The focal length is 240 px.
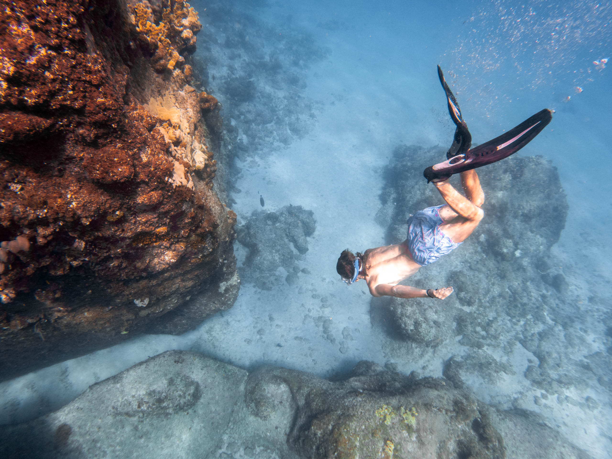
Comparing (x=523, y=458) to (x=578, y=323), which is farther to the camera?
(x=578, y=323)

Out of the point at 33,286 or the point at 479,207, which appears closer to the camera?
the point at 33,286

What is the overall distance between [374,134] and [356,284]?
1117cm

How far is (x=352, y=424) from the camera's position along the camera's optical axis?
15.8 feet

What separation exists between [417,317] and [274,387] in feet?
18.2

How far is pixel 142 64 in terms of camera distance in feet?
9.82

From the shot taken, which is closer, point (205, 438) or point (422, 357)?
point (205, 438)

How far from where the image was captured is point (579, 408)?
9.41m

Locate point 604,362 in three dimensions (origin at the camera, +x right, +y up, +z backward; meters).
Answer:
(13.50, -6.00, -10.72)

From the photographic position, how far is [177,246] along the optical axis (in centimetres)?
319

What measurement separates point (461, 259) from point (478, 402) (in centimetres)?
665

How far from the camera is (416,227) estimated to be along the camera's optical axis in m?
4.85

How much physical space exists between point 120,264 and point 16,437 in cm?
456

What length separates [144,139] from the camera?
2.47m

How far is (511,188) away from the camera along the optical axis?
36.8 ft

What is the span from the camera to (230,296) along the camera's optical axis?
298 inches

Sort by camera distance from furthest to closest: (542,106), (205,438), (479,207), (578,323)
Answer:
(542,106)
(578,323)
(205,438)
(479,207)

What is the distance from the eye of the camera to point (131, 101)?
2441 millimetres

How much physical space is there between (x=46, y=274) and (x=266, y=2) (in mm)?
34980

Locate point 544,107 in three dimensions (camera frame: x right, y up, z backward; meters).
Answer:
(40.26, 20.67, -40.03)

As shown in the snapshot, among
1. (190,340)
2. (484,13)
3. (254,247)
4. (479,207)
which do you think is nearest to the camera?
(479,207)

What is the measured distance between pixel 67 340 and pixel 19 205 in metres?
4.59

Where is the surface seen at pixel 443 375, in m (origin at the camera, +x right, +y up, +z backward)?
(5.31, -5.64, -9.15)
